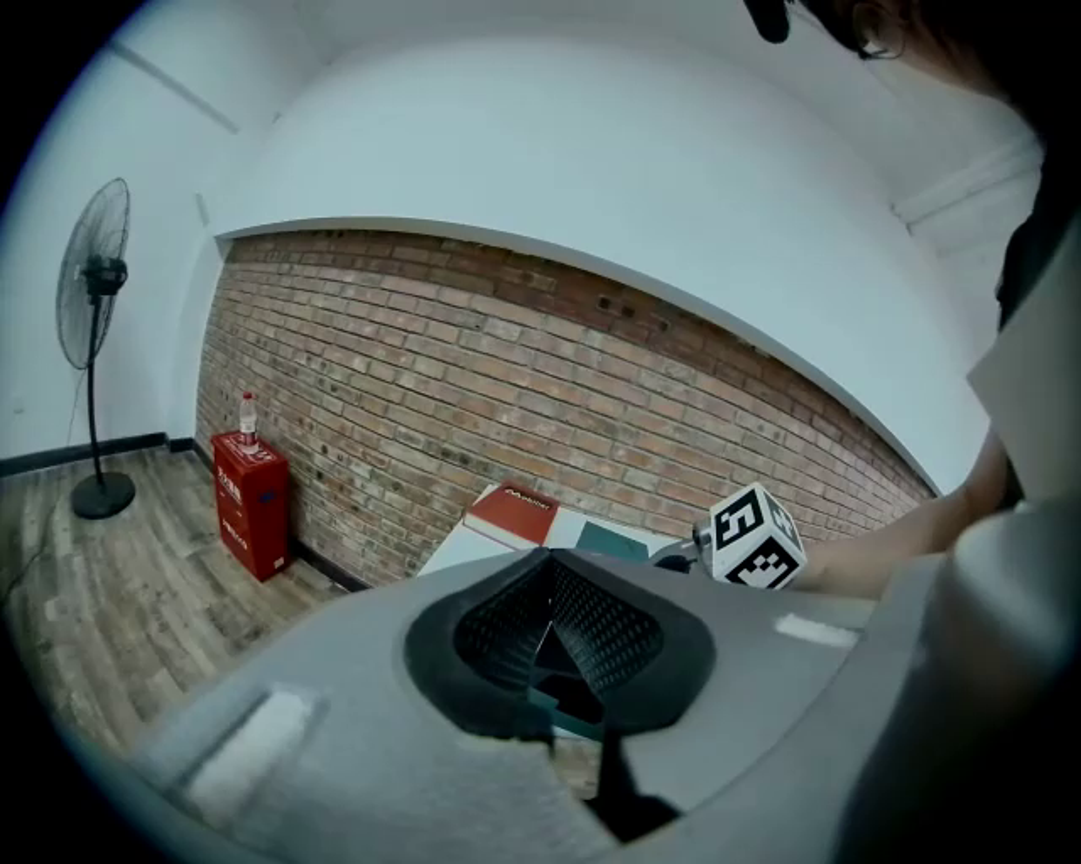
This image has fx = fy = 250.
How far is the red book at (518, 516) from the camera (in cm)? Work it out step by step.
Physical size ≈ 16.0 cm
Edge pixels: (480, 501), (547, 529)
Size in pixels = sqrt((547 - 480)^2 + (529 - 501)^2) = 73 px
Distance from the camera = focal length * physical size / size in pixels = 250 * 16.0 / 73 = 54.8 cm
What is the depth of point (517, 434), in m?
0.747
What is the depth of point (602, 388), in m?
0.722
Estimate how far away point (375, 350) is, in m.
0.749
